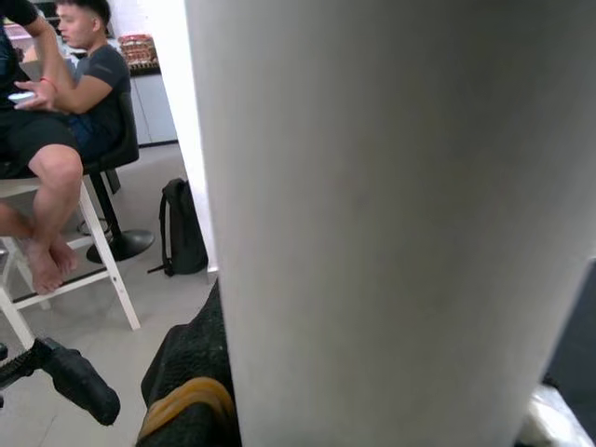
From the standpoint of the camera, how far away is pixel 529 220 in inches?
1.76

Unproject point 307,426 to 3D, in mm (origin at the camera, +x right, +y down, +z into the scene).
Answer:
(2, 33, 61)

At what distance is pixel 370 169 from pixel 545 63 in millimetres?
20

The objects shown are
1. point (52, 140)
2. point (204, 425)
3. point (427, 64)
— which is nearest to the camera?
point (427, 64)

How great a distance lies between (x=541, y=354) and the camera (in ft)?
0.18

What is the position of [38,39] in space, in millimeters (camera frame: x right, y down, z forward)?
(-766, -532, 1111)

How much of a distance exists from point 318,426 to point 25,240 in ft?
3.95

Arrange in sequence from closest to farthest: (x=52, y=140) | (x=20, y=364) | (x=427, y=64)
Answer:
(x=427, y=64), (x=20, y=364), (x=52, y=140)

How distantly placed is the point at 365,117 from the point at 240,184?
0.02m

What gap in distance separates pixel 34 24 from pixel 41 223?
1.923 ft

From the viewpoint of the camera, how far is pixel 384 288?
1.92 inches

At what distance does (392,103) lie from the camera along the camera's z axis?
41 millimetres

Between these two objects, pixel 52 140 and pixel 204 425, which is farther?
pixel 52 140

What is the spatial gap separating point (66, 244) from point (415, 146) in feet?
4.17

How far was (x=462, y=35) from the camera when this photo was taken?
0.04 m

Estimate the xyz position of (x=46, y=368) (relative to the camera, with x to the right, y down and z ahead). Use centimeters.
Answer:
(-15.7, 9.3, 23.5)

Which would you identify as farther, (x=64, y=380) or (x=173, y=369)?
(x=64, y=380)

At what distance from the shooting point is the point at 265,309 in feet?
0.18

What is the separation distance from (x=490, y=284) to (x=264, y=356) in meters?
0.03

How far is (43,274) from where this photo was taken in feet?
3.43

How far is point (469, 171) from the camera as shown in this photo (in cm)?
4.2

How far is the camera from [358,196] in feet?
0.15

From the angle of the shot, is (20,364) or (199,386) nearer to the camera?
(199,386)
